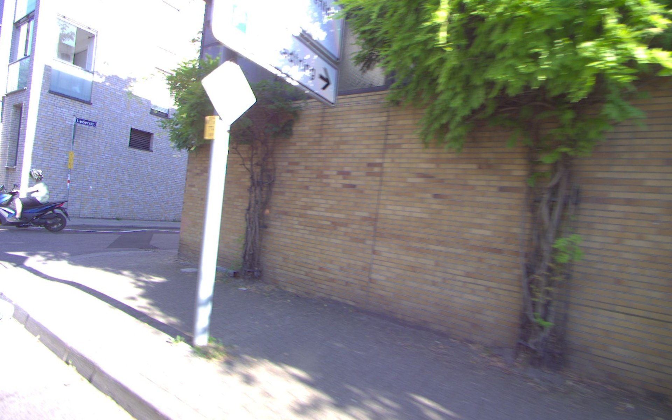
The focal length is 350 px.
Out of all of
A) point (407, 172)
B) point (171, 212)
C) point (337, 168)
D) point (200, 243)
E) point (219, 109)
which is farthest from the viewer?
point (171, 212)

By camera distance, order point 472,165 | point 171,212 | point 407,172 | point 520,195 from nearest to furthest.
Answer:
point 520,195 < point 472,165 < point 407,172 < point 171,212

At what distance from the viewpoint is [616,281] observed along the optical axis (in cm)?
321

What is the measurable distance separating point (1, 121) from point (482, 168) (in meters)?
17.9

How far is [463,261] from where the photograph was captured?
13.0 ft

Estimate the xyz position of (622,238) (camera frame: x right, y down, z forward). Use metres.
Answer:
(2.63, 0.17, 3.20)

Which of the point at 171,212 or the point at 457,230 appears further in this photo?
the point at 171,212

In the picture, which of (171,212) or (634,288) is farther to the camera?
(171,212)

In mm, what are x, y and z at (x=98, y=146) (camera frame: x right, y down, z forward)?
(-9492, -2777, 13694)

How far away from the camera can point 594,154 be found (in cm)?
334

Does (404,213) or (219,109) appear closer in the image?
(219,109)

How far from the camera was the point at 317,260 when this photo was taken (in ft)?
16.7

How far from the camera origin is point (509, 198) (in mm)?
3741

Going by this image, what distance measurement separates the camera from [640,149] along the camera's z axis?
3.16m

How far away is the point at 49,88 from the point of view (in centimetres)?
1232

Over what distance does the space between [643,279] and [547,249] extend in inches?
31.5

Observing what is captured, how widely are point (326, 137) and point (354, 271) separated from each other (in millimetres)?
1949

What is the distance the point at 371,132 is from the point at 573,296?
9.69 feet

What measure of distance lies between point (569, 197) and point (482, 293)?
4.17ft

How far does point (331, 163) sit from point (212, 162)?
2.79m

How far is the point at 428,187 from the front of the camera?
4256mm

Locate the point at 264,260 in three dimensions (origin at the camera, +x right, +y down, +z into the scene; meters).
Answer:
(-1.21, 0.66, 5.73)

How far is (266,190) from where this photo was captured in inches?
225
